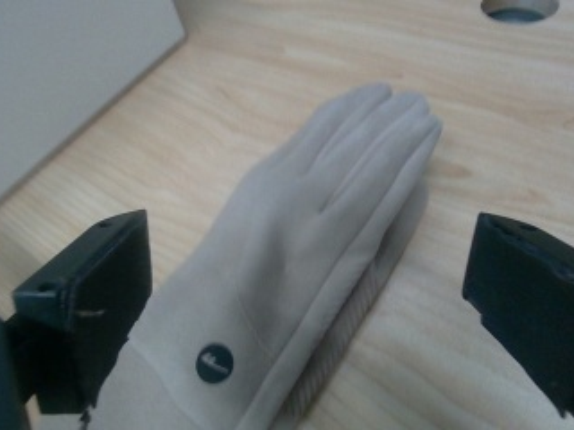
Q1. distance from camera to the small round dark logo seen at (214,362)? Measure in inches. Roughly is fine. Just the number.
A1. 6

